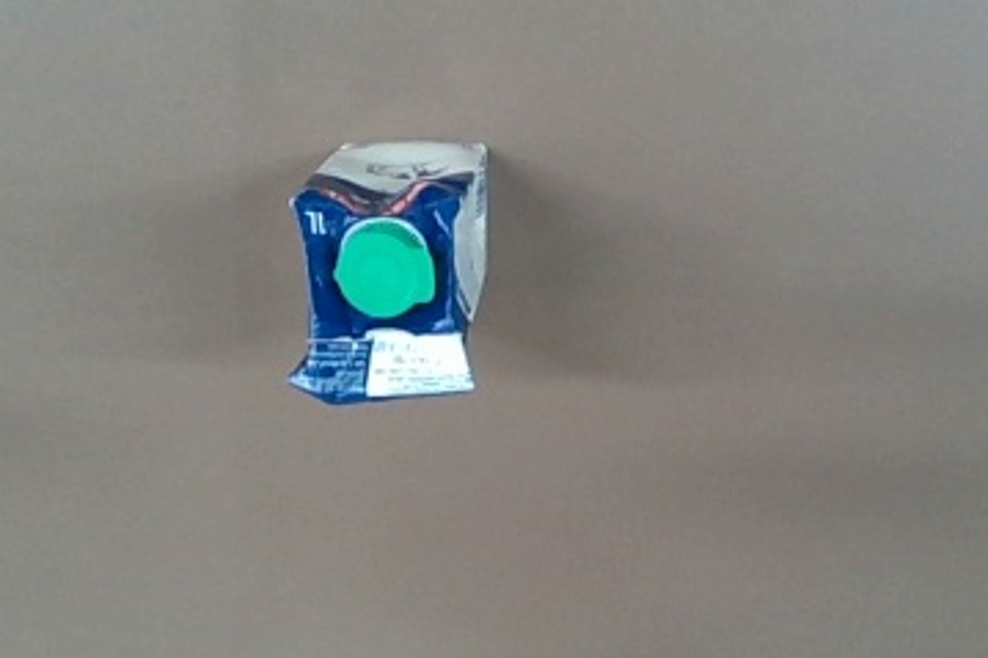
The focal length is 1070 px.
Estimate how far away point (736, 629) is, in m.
0.64
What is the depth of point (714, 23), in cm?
53.2
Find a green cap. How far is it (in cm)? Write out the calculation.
Position in the image: (386, 273)
Edge pixels: (361, 221), (406, 313)
Size in the image = √((406 − 361)² + (313 − 221)²) = 102 px
True size ≈ 3.5 cm
Depth = focal length × true size / size in the image = 1070 × 3.5 / 102 = 36.7 cm
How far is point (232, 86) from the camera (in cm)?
53.5
